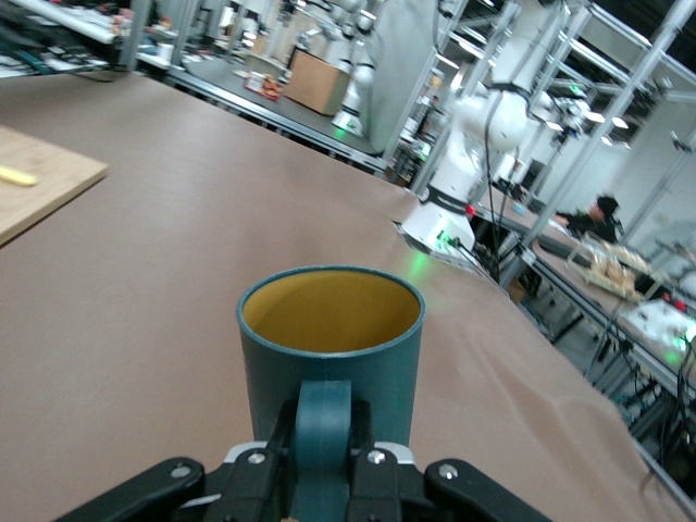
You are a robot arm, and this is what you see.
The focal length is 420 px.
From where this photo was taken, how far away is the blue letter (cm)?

not visible

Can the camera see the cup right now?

yes

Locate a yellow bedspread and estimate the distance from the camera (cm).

not found

